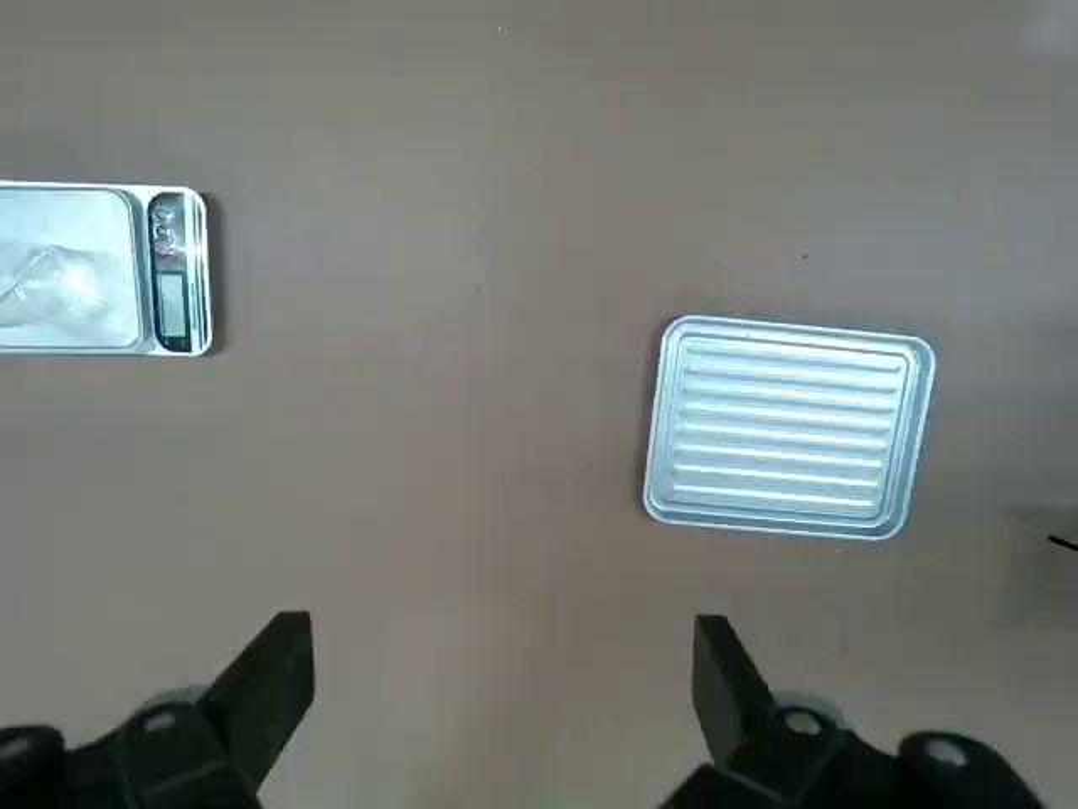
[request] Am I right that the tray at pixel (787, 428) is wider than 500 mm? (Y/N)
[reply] N.
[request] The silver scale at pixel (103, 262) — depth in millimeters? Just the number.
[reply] 581
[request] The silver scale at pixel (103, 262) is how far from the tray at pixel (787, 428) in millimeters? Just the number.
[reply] 646
